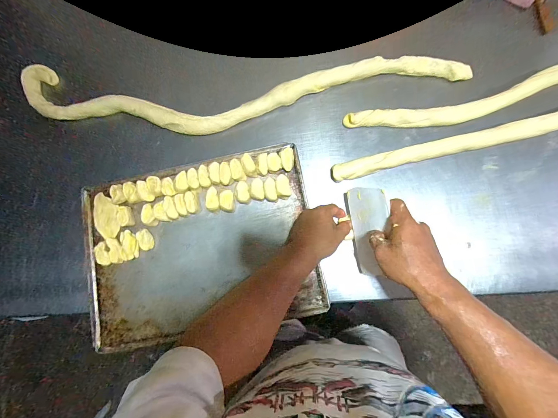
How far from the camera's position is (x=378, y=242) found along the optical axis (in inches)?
14.81

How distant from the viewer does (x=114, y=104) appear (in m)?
0.566

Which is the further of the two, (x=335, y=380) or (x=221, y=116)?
(x=221, y=116)

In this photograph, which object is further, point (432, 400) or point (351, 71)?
point (351, 71)

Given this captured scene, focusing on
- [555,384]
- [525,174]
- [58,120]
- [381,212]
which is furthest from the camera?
[58,120]

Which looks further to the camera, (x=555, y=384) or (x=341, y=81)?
(x=341, y=81)

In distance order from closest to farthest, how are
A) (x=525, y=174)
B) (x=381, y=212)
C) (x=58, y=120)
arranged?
(x=381, y=212) < (x=525, y=174) < (x=58, y=120)

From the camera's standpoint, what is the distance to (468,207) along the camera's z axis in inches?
20.00

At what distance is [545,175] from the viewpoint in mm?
495

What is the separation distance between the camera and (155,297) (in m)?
0.521

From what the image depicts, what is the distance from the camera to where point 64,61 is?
2.094ft

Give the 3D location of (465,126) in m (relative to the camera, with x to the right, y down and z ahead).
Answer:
(0.368, -0.163, 0.524)

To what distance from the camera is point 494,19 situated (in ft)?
1.882

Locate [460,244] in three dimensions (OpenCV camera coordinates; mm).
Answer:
(344, 67, 504)

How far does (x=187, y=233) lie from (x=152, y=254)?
0.082 metres

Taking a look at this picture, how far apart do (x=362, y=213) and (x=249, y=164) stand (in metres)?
0.230

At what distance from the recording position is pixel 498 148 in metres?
0.508

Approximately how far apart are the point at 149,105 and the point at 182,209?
0.239 meters

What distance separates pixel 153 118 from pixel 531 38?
80.0 centimetres

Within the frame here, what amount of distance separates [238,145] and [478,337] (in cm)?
48.1

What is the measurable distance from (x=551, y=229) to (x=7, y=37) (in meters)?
1.140

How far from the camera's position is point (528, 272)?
0.475m

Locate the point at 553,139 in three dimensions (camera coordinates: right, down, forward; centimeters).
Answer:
(51.6, -13.2, 49.9)
